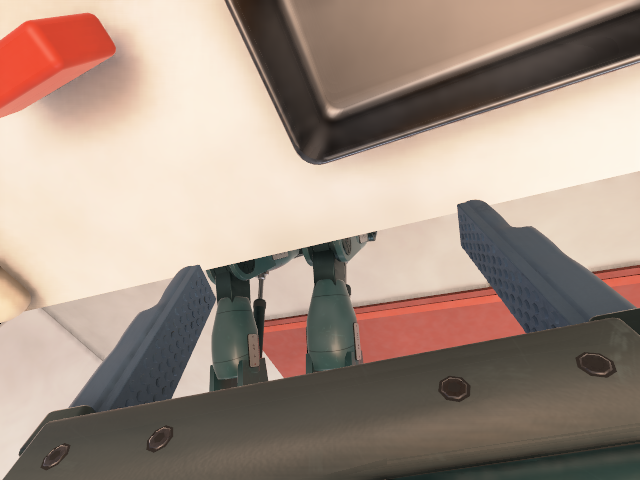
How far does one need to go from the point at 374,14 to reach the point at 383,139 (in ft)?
0.197

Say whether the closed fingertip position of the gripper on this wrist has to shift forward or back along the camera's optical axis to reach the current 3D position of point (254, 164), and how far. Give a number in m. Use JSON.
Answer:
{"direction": "forward", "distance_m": 0.055}

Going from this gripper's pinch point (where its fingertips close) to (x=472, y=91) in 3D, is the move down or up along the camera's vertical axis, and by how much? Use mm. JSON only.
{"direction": "up", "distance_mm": 63}

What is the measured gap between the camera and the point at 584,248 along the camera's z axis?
3.970ft

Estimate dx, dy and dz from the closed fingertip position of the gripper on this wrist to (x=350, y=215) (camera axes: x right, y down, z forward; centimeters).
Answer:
(1.5, -2.1, 6.4)

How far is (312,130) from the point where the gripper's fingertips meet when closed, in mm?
57

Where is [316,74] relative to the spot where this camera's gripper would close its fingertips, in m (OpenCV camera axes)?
(-0.005, -0.086, 0.016)

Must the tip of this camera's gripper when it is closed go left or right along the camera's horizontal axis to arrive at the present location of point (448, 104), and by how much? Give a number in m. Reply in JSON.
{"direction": "right", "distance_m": 0.046}

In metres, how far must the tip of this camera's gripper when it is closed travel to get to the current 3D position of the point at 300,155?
0.043

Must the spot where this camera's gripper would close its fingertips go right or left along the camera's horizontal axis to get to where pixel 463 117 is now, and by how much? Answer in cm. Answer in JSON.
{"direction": "right", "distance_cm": 4.7}

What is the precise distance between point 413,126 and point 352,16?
62mm

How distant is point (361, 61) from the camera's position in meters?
0.162

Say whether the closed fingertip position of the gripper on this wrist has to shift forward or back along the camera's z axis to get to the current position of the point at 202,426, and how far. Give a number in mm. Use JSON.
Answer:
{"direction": "back", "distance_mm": 91}

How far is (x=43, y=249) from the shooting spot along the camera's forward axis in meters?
0.294

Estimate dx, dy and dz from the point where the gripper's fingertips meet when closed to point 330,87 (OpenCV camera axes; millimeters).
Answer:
(2, -80, 19)

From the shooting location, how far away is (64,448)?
6.4cm

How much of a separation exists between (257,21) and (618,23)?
0.134 meters

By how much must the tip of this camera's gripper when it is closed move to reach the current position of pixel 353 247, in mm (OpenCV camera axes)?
(81, 13, 735)

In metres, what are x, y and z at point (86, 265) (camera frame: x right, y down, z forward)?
(-0.196, 0.021, 0.296)

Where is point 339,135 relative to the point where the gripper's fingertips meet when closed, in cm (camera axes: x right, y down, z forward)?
(0.5, -5.3, 0.6)
